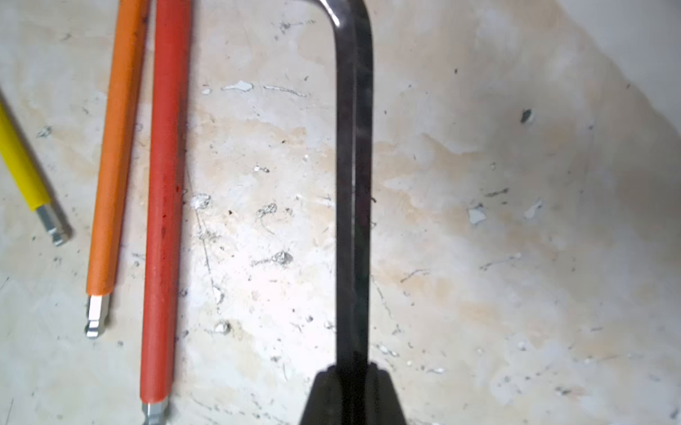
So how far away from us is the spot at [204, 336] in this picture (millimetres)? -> 185 mm.
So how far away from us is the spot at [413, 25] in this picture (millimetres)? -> 156 mm.
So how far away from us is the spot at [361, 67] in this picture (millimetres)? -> 75 mm.
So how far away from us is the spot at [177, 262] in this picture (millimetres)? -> 178 mm.
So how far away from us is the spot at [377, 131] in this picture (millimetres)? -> 165 mm.
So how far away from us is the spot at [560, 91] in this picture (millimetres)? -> 157 mm.
